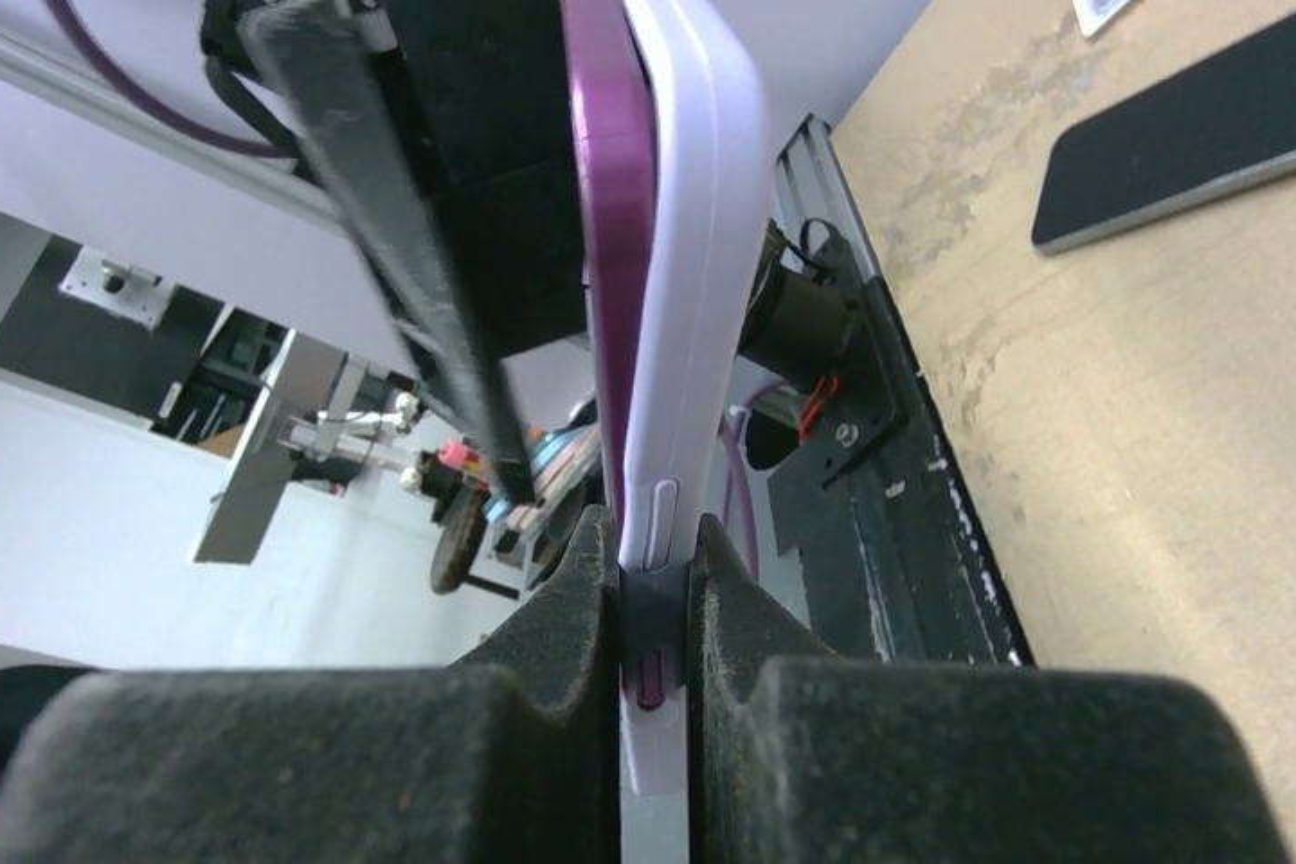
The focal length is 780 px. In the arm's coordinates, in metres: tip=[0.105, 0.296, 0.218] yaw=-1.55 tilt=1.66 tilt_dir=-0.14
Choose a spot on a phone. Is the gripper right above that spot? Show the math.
Phone: at (1295, 98)
Where the gripper would land: (1293, 776)
Gap right in the picture ≈ 0.134 m
Gap up in the picture ≈ 0.194 m
Picture right, in the arm's axes = (cos(yaw), sin(yaw)) = (cos(-1.55), sin(-1.55)) = (0.021, -1.000)
Picture up, in the arm's axes = (-sin(yaw), cos(yaw)) = (1.000, 0.021)
Move = gap right × picture right + gap up × picture up = 0.134 × (0.021, -1.000) + 0.194 × (1.000, 0.021) = (0.197, -0.130) m
Goal = tip + move = (0.105, 0.296) + (0.197, -0.130) = (0.302, 0.166) m
Length of the move = √(0.197² + (-0.130)²) = 0.236 m
Lined up (within 0.02 m)? 0.236 ≥ 0.02, so no
